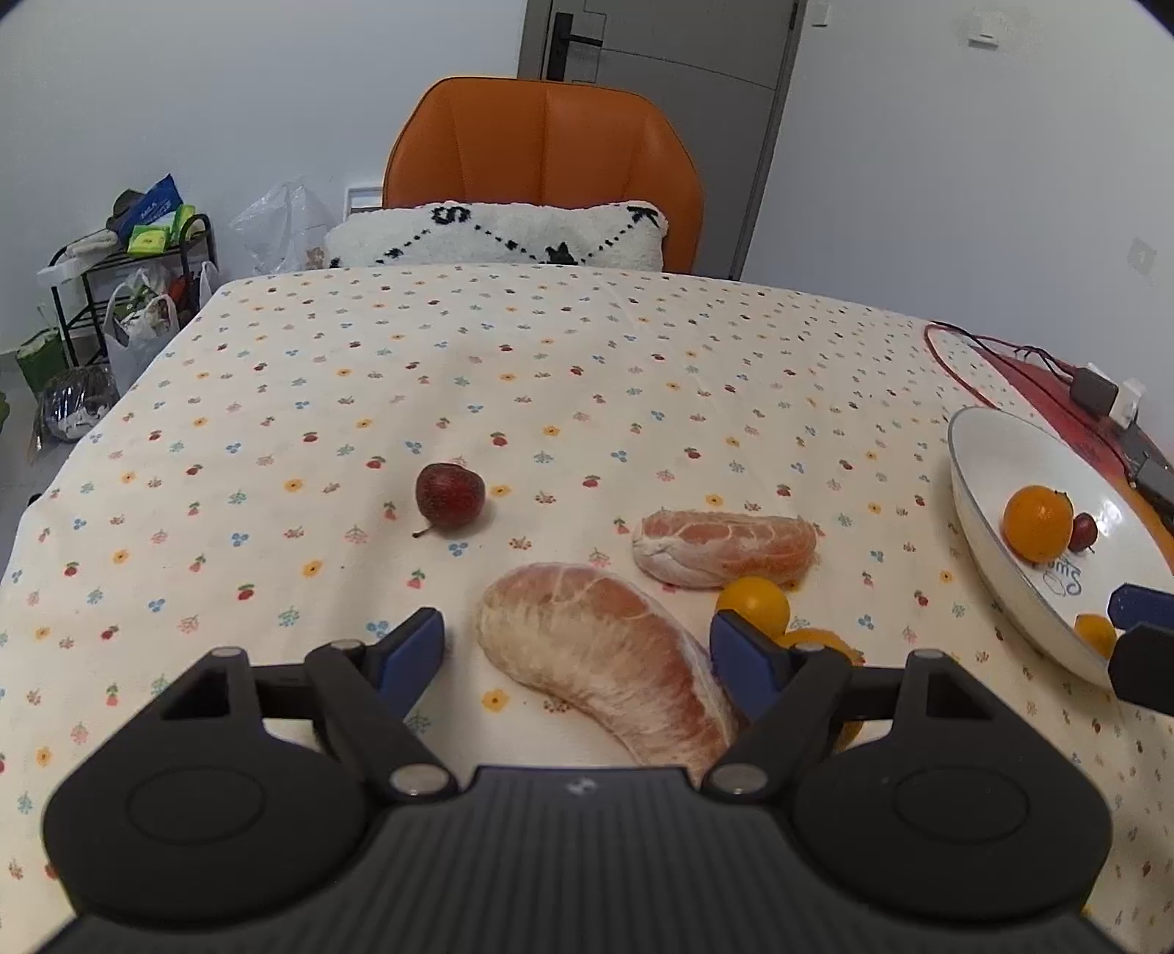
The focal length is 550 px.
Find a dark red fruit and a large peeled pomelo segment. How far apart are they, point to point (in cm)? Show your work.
Dark red fruit: at (450, 494), depth: about 18.7 cm
Large peeled pomelo segment: at (602, 661), depth: about 14.3 cm
Gap across the image: about 6.8 cm
Depth gap = 18.7 - 14.3 = 4.4 cm
Distance = sqrt(gap across the image^2 + depth gap^2) = sqrt(6.8^2 + 4.4^2) = 8.1 cm
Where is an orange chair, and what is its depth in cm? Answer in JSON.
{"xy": [544, 140], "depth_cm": 73.2}
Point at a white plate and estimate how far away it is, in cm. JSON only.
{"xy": [969, 507], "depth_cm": 19.6}
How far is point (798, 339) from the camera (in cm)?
37.9
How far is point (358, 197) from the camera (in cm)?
145.4
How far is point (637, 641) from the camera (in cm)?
14.4
